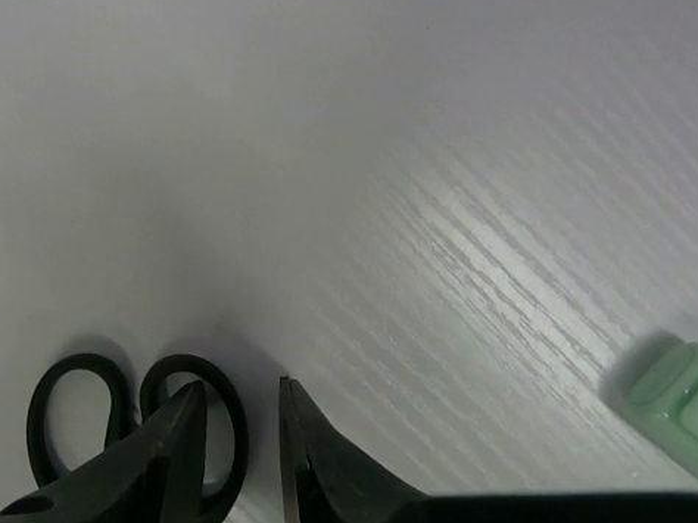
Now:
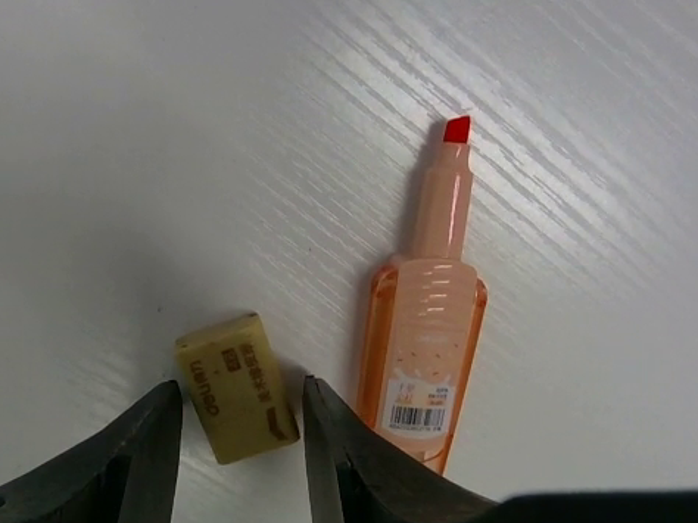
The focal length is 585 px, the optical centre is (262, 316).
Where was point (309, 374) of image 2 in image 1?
moved
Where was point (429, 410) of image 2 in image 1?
out of view
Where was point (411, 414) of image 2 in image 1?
out of view
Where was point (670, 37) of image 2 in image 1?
out of view
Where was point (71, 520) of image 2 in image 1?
on the gripper
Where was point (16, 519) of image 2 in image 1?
on the gripper
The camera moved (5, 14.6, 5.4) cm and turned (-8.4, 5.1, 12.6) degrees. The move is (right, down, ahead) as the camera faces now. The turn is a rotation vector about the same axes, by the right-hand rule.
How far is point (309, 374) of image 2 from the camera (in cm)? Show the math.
Same point in image 1: it moved, so can't triangulate
Depth ≈ 15.0 cm
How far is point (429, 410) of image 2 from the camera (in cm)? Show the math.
Same point in image 1: out of view, so can't triangulate
Depth ≈ 14.1 cm
